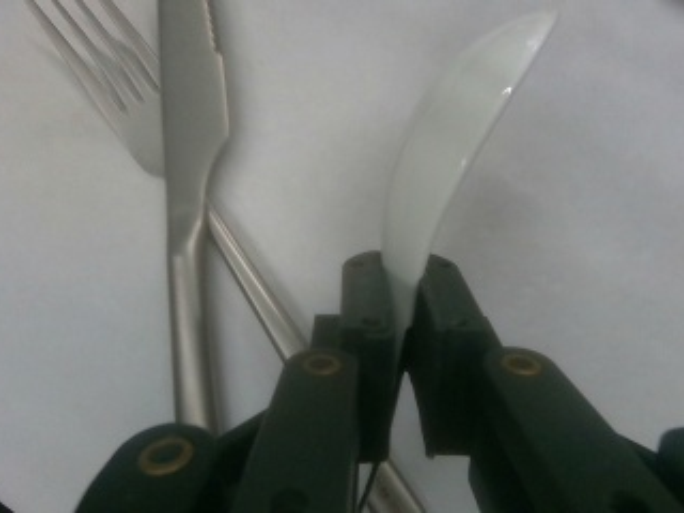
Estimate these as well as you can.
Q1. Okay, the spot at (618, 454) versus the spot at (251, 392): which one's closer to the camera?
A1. spot at (618, 454)

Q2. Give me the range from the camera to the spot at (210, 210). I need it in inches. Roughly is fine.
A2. 5

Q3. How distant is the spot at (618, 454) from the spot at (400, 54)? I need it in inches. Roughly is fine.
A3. 5

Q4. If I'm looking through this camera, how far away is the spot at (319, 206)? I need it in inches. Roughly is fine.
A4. 6

